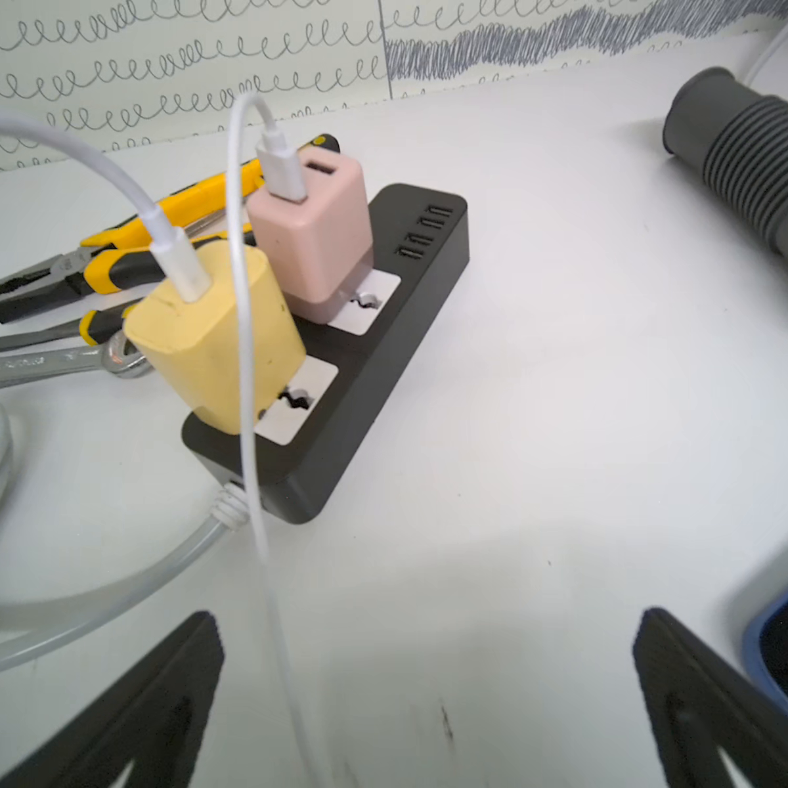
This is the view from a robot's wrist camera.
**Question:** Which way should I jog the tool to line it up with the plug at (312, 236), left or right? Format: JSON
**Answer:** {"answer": "left"}

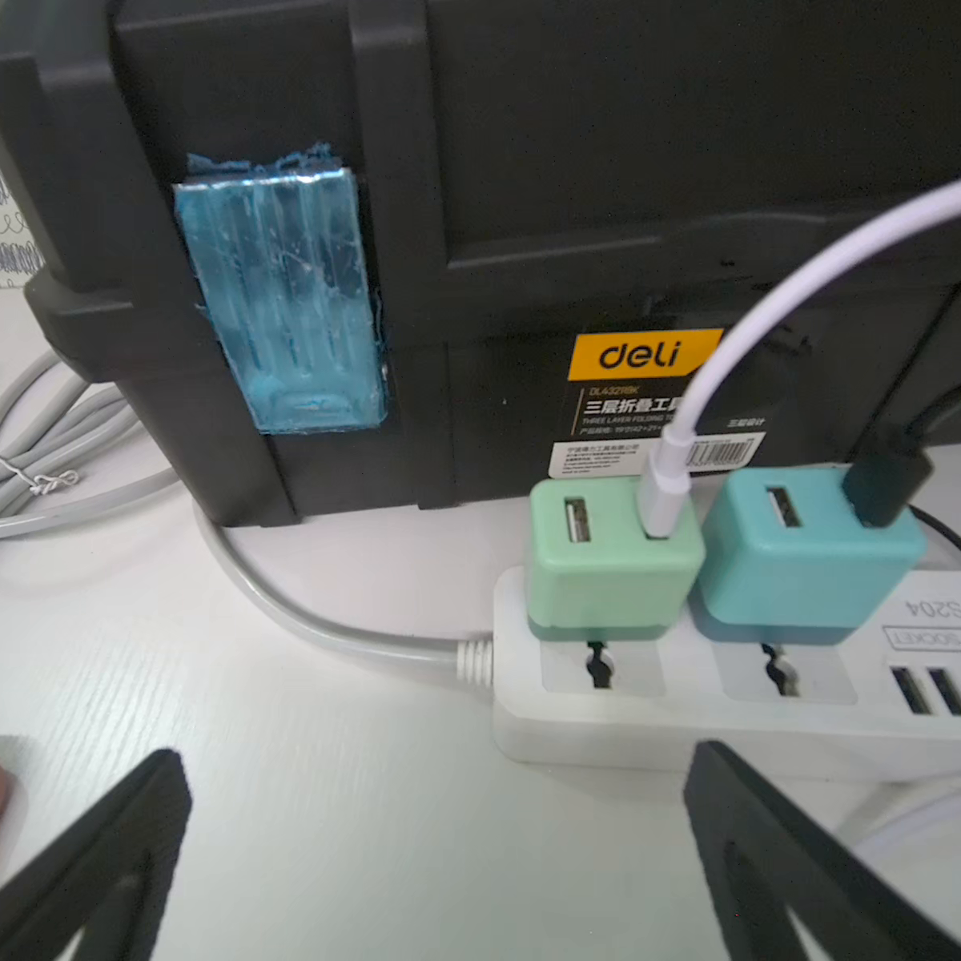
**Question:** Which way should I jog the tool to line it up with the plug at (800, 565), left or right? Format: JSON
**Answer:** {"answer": "right"}

